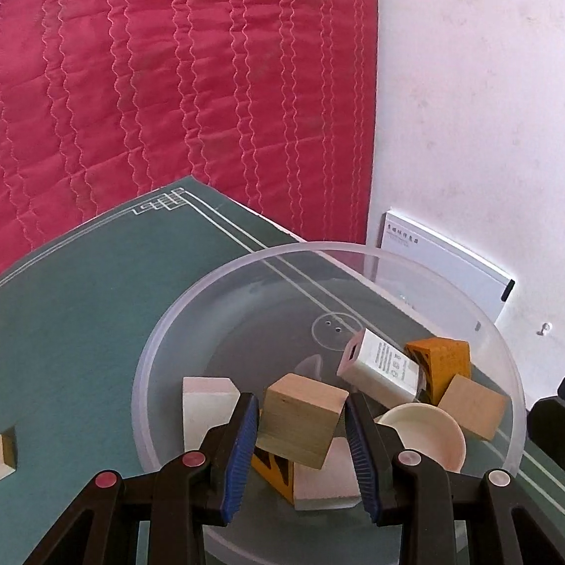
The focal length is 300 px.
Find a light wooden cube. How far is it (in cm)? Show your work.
Location: (303, 426)
Endpoints: (261, 407), (334, 431)
Size in pixels = √((334 − 261)² + (431 − 407)²) = 77 px
True size ≈ 3.1 cm
Distance = focal length × true size ÷ size in pixels = 300 × 3.1 ÷ 77 = 12.1 cm
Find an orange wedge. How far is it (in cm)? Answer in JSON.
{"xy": [444, 362], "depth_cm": 16.9}
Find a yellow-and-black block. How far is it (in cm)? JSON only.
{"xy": [273, 471], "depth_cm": 12.3}
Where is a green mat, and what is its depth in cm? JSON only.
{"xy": [80, 294], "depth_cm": 24.7}
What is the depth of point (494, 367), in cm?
17.2
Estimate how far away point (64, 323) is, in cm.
22.1
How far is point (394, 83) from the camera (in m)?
0.559
